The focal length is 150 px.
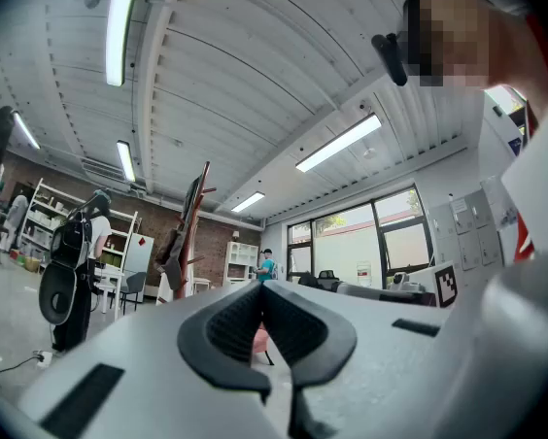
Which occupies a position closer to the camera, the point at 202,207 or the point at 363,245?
the point at 363,245

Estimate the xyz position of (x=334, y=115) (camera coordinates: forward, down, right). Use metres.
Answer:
(1.354, -1.147, 0.693)

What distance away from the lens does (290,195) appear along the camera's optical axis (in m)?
3.580

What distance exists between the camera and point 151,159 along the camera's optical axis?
2222 mm

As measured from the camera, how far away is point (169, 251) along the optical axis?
21.78 inches

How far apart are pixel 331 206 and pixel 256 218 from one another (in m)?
2.633

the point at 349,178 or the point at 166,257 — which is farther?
the point at 349,178

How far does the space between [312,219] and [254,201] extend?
1.883 metres

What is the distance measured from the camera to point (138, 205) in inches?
121.56

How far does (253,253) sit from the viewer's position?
4.831 metres

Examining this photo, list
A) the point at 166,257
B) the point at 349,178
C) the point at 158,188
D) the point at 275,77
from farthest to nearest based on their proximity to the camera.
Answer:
the point at 158,188, the point at 349,178, the point at 275,77, the point at 166,257

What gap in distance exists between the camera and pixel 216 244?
4.251 meters

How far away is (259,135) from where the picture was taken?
1889 mm

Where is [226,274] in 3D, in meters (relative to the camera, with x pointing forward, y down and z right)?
(4.096, 1.647, -1.378)

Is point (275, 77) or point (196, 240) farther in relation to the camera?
point (196, 240)

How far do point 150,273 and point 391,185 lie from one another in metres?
5.831

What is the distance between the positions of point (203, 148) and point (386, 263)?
3.939m

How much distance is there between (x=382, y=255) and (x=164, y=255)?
3.344 meters

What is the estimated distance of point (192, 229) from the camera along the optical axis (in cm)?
68.1

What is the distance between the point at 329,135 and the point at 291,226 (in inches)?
125.19

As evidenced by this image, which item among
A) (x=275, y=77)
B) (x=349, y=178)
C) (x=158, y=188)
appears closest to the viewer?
(x=275, y=77)

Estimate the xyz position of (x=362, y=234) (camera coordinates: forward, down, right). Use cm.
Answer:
(296.4, 34.2, 193.8)

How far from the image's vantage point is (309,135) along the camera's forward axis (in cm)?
165.6
